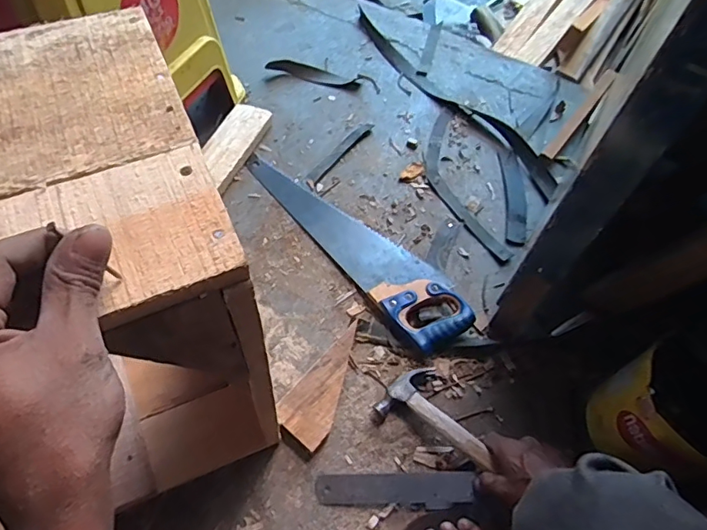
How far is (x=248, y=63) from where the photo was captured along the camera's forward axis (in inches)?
40.76

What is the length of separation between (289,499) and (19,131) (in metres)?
0.536

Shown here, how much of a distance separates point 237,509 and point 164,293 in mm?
482

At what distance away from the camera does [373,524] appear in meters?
0.650

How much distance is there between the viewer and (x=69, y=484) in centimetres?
19.4

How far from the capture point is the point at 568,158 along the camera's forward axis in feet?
3.159

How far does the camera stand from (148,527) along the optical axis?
0.619 meters

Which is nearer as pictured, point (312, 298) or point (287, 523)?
point (287, 523)

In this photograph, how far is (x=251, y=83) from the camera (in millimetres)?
1008

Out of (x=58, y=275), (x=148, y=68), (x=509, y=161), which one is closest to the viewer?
(x=58, y=275)

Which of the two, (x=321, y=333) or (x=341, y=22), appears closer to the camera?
(x=321, y=333)

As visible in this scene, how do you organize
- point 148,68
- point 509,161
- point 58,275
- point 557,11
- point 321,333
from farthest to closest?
point 557,11, point 509,161, point 321,333, point 148,68, point 58,275

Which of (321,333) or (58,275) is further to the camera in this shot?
(321,333)

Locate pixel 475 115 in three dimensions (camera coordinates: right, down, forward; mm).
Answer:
(233, -289, 1008)

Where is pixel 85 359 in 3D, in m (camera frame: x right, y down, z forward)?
(-0.113, 0.040, 0.210)

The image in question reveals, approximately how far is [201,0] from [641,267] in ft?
2.994

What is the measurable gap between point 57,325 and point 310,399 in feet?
1.669

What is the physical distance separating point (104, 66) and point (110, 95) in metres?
0.030

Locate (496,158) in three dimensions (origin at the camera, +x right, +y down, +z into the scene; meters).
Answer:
(0.262, -0.196, 0.965)

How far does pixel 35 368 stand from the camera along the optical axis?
7.79 inches

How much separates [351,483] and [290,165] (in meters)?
0.539

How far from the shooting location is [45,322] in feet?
0.713

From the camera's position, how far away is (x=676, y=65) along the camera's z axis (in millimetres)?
413
